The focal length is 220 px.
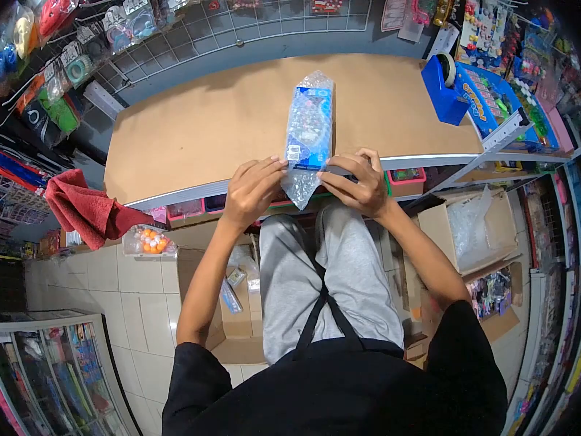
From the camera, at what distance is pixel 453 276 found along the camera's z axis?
29.5cm

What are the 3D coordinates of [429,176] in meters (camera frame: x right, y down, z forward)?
(0.457, -0.136, 0.624)

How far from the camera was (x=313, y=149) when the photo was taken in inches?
13.56

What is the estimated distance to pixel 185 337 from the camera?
0.307m

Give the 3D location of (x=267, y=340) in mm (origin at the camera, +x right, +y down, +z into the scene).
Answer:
(-51, 286, 466)

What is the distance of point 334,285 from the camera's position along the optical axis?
0.526 m

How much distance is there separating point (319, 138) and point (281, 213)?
1.139 ft

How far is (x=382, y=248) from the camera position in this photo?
1.038 meters

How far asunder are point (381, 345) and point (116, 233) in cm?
62.4

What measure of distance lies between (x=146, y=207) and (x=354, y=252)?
0.478 meters

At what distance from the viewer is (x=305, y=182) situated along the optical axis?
1.199 ft

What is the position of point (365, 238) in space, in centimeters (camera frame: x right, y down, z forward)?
(18.4, 5.0, 52.4)

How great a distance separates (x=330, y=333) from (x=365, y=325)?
0.082m

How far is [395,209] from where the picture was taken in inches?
14.53

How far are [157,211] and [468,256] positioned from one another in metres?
1.376

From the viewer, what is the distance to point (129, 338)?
991 millimetres

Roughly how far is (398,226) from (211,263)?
0.333m

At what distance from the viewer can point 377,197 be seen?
0.336 meters
